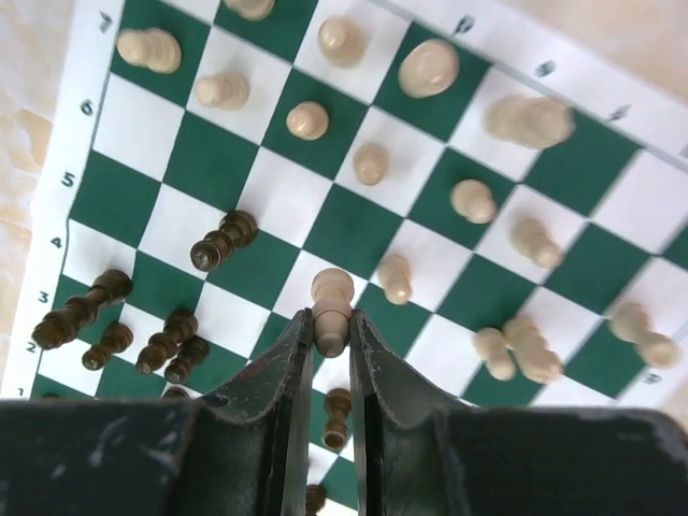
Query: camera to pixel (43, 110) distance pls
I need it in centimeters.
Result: About 19.5 centimeters.
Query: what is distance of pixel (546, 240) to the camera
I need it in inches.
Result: About 6.9 inches.
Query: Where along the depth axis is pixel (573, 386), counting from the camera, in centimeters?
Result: About 22.2 centimeters.
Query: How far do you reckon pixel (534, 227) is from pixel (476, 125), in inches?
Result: About 2.1 inches.
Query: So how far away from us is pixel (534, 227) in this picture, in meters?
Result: About 0.189 meters.
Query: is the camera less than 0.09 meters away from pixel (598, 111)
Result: No.
